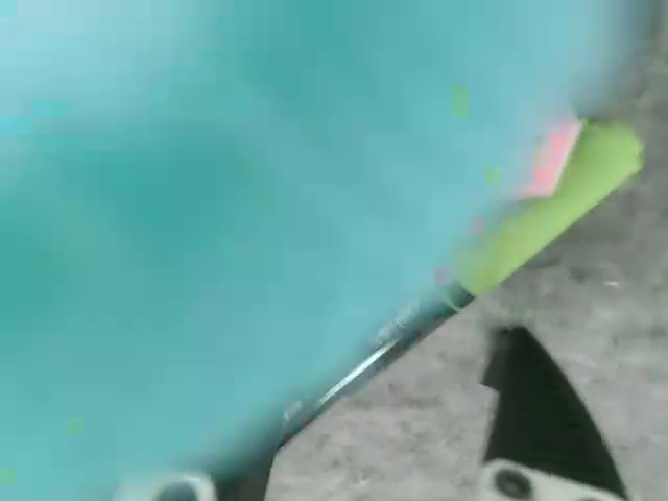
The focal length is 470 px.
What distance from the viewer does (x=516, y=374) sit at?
0.340 ft

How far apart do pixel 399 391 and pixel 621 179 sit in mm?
77

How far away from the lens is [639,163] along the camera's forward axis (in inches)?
3.73

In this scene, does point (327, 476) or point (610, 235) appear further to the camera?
point (327, 476)

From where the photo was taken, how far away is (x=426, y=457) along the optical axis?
151 mm

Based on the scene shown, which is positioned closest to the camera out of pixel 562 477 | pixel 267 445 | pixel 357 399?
pixel 562 477

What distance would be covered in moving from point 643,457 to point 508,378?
8.9 cm

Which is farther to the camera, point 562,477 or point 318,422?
point 318,422

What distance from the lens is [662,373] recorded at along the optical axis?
0.129m

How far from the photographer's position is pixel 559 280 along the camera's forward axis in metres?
0.112

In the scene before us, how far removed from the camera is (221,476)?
0.265 feet

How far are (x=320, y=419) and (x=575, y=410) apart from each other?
0.234 feet

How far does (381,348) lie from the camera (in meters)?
0.121

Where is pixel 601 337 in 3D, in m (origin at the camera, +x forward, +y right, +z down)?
(0.122, 0.070, 0.024)

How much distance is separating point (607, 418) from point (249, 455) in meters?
0.109

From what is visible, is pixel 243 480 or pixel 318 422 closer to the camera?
pixel 243 480

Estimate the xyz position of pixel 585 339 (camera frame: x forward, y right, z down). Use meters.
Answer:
(0.122, 0.066, 0.024)

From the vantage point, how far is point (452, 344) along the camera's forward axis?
124mm

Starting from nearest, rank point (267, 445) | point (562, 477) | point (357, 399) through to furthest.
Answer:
point (562, 477)
point (267, 445)
point (357, 399)

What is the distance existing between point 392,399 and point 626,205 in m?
0.077

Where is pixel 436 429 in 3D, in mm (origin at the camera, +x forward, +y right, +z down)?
(143, 32, 55)

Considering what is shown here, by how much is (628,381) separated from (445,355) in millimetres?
53

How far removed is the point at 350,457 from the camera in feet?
0.495
